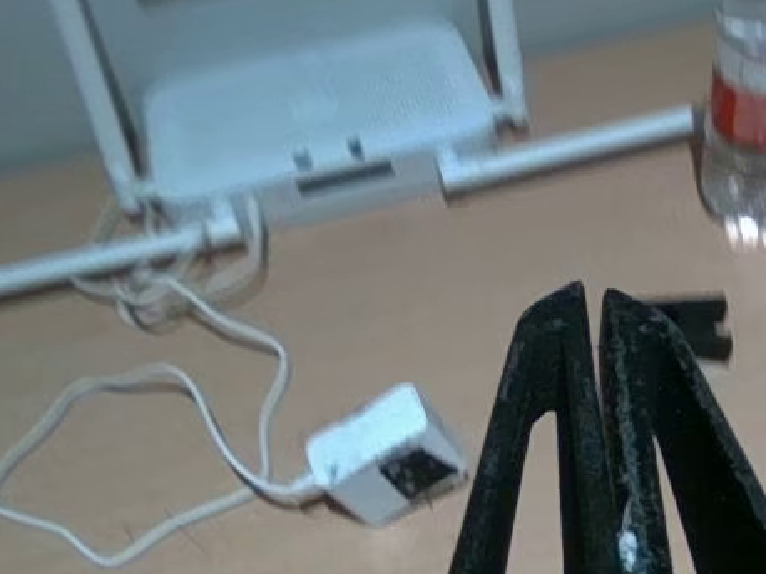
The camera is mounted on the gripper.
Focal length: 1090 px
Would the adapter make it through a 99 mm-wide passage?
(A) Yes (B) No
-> A
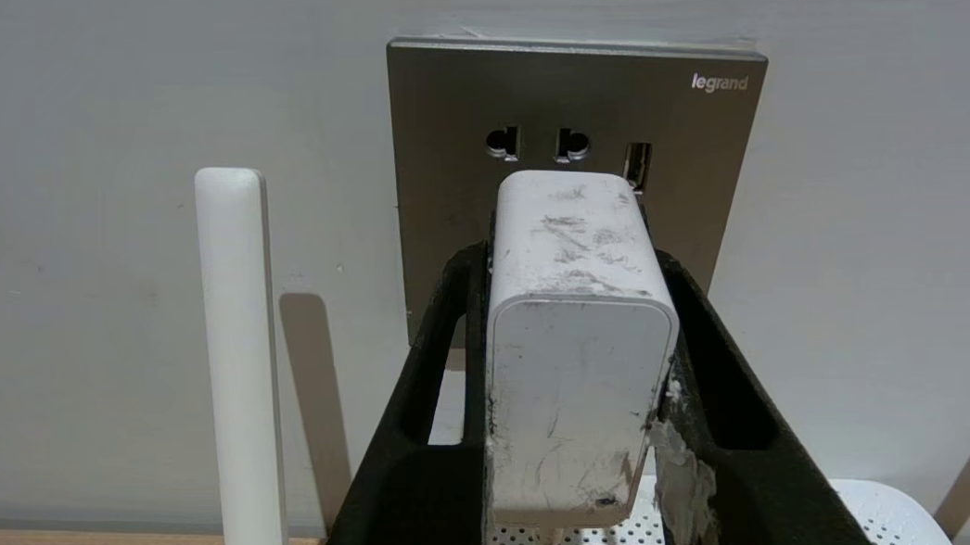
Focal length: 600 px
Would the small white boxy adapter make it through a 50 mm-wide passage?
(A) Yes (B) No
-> A
